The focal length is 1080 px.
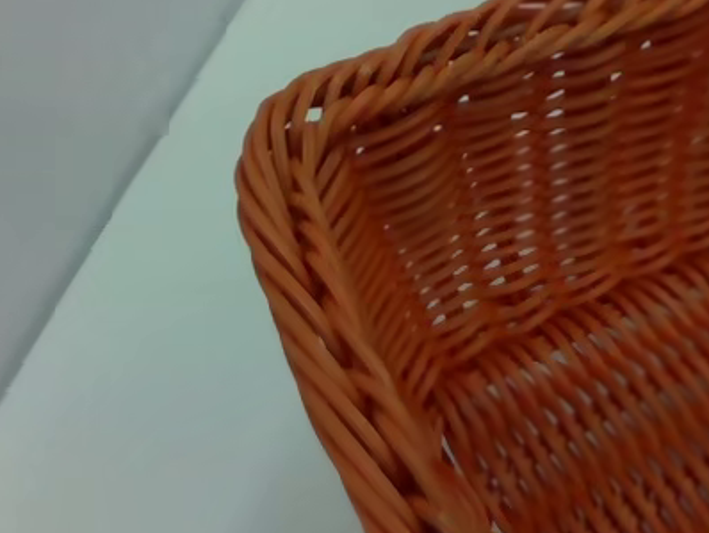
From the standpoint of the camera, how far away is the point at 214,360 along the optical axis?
47.2 centimetres

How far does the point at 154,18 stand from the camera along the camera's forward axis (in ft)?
1.684

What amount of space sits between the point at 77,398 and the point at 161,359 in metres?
0.046

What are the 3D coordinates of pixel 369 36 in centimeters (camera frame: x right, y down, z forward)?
(0.7, -10.7, 50.3)

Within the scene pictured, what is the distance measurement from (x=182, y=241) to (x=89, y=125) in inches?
2.76

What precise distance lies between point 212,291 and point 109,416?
73 millimetres

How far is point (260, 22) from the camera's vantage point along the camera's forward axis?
1.739 feet

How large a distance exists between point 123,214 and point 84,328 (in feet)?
0.190

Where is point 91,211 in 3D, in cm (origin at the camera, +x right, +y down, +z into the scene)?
(-12.7, -2.7, 51.8)

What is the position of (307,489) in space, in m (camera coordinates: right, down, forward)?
(-0.019, 0.090, 0.440)

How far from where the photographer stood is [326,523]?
43.4 cm

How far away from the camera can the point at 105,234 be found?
0.516 metres

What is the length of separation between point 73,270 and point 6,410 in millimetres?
73

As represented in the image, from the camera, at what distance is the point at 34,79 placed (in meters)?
0.460

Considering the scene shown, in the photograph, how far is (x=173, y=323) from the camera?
1.592 feet

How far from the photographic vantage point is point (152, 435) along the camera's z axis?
0.472 meters

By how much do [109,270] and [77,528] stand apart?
11.8 centimetres

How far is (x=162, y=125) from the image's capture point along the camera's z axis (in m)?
0.525
